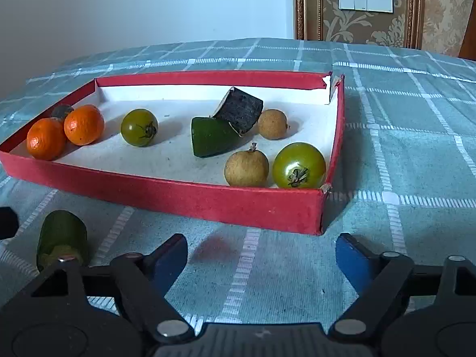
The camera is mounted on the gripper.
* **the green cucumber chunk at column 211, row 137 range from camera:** 22.8cm
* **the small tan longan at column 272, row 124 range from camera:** 24.5cm
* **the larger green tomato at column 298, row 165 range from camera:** 18.0cm
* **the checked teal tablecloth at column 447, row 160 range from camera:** 22.5cm
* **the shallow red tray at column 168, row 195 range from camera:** 17.4cm
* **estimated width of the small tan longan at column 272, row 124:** 2.6cm
